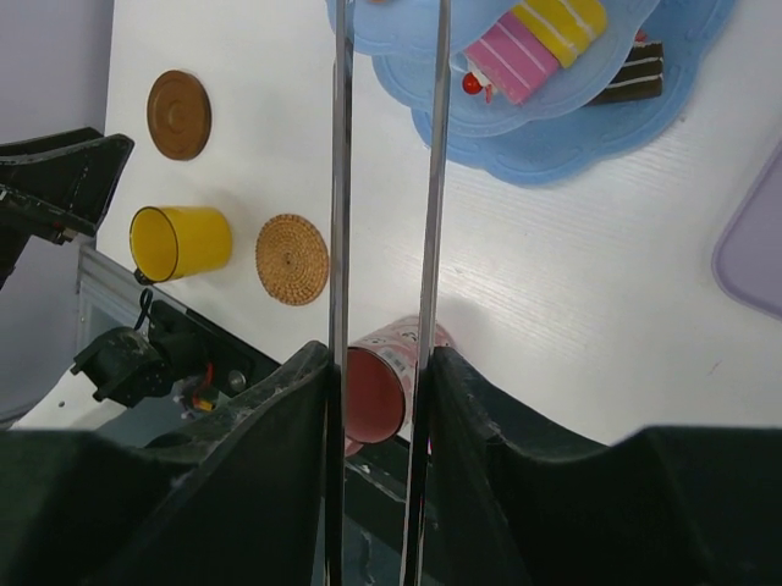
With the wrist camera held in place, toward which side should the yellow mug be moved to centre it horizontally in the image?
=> right
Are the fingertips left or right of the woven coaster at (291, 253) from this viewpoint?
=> right
